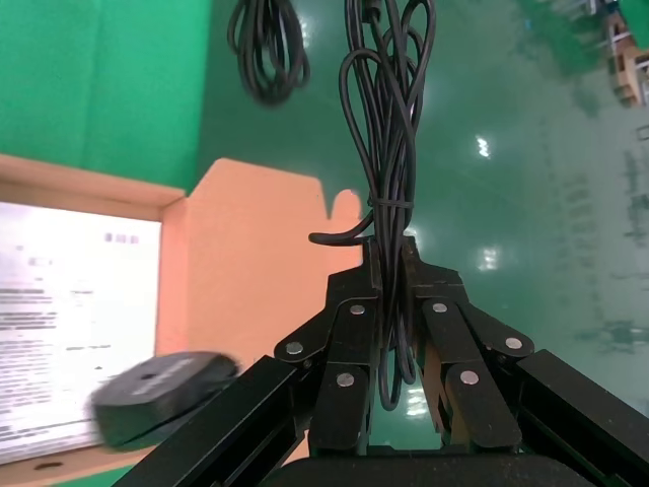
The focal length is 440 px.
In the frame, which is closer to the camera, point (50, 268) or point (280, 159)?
point (50, 268)

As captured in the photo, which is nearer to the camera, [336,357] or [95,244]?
[336,357]

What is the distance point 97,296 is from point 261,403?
383 mm

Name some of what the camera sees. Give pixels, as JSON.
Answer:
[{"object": "mouse", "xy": [159, 392]}]

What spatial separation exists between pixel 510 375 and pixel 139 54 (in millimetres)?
512

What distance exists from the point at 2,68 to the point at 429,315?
17.84 inches

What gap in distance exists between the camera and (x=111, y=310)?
1.379 feet

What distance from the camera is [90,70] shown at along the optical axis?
450mm

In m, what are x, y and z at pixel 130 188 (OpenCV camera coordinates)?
(-0.178, -0.051, 0.423)

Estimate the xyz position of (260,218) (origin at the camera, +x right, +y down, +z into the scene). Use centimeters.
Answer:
(-6.9, -2.7, 48.7)

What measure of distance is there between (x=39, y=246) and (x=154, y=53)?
0.786ft

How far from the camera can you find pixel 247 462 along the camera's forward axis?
83 mm

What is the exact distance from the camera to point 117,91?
0.464 m

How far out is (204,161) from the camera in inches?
20.30

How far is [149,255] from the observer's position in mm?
452

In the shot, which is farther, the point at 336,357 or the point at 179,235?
the point at 179,235

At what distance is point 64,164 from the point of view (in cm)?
42.2

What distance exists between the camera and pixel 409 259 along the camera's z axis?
14.0cm
